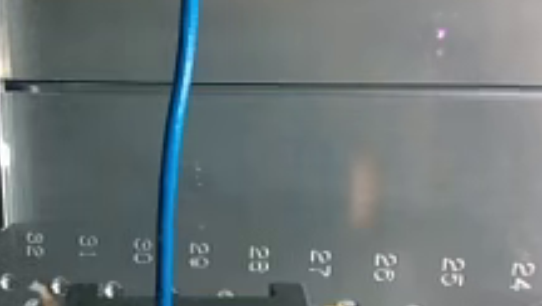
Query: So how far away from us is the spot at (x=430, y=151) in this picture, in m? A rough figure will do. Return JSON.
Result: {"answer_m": 0.24}
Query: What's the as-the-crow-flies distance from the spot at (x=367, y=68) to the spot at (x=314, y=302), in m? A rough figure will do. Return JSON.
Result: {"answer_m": 0.08}
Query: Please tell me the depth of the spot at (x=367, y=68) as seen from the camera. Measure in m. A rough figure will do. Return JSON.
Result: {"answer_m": 0.24}
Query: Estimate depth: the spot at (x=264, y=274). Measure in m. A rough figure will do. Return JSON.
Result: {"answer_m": 0.25}
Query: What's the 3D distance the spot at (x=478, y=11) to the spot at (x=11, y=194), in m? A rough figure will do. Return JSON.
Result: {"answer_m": 0.16}
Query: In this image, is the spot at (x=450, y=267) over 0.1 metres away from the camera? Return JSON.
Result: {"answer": true}
